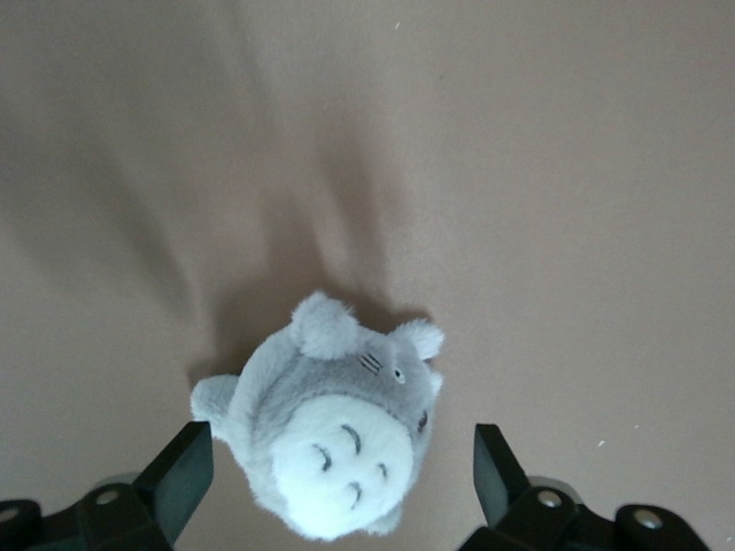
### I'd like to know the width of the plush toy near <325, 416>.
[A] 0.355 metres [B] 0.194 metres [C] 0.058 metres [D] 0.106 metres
D

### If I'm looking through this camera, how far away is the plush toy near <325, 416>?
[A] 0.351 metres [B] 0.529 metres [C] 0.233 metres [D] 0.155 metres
D

